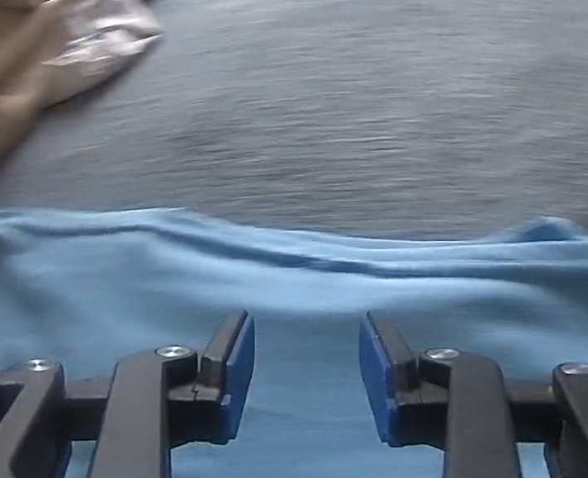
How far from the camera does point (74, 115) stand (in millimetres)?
497

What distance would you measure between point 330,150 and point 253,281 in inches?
4.42

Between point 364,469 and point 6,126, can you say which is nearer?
point 364,469

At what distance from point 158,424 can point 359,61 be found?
15.77 inches

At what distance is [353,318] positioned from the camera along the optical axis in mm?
281

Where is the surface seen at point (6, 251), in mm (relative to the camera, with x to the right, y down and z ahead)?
(-188, 11, 374)

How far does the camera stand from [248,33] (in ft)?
1.68

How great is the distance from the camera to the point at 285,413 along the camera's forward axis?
0.26m

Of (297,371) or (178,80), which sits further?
(178,80)

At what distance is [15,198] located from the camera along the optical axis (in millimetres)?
439

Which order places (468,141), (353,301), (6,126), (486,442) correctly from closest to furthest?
1. (486,442)
2. (353,301)
3. (468,141)
4. (6,126)

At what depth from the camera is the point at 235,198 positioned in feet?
1.22

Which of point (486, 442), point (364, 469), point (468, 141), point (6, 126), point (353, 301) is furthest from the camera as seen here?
point (6, 126)

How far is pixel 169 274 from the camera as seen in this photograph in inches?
12.71

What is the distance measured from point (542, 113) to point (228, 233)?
20.3cm

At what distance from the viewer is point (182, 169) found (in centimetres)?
40.6

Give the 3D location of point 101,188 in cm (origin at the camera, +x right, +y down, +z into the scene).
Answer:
(-13.4, -3.4, 41.6)

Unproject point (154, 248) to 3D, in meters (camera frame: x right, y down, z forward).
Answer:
(-0.077, 0.006, 0.339)

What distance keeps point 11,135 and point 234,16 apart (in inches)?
9.05

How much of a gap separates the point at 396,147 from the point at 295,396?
0.564ft

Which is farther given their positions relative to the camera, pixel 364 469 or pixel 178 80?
pixel 178 80

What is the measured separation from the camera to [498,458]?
0.07 meters

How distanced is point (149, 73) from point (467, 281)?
356 millimetres
